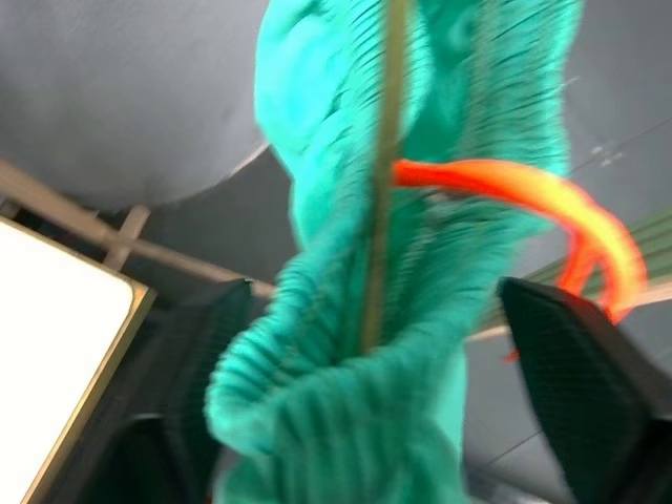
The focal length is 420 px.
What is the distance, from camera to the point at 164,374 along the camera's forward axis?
0.209 ft

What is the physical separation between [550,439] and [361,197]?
2.41 inches

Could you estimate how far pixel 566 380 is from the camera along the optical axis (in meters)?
0.076

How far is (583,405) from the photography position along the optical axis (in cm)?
7.2

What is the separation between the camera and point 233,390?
0.068 meters

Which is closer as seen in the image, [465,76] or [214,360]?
[214,360]

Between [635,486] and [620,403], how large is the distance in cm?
1.2

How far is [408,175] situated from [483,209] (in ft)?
0.061

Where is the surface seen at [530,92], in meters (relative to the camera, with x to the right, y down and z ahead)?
(0.052, -0.042, 0.107)

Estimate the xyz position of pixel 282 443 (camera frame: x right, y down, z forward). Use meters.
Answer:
(-0.008, 0.030, 0.065)

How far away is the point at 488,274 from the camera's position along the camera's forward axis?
0.087 meters

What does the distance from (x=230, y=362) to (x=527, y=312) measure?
0.200ft

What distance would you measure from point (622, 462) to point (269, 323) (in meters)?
0.061

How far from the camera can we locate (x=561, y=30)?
11.2 cm

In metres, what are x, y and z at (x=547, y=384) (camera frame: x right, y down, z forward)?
(0.043, 0.026, 0.081)

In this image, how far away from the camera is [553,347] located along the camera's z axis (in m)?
0.080

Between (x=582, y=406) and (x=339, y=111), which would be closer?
(x=582, y=406)

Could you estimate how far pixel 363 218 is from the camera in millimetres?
90

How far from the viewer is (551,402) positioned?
8.0cm

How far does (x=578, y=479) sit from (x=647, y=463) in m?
0.014

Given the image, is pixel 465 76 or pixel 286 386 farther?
pixel 465 76
